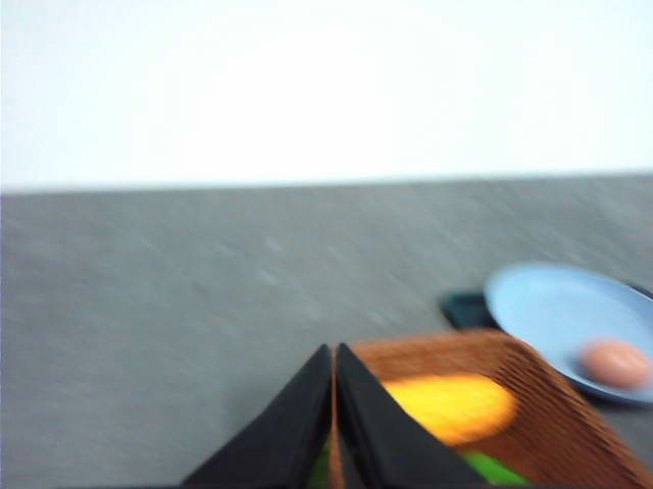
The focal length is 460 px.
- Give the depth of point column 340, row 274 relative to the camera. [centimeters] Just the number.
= 56.8
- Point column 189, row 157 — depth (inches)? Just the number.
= 29.2
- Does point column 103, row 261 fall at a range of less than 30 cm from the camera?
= no
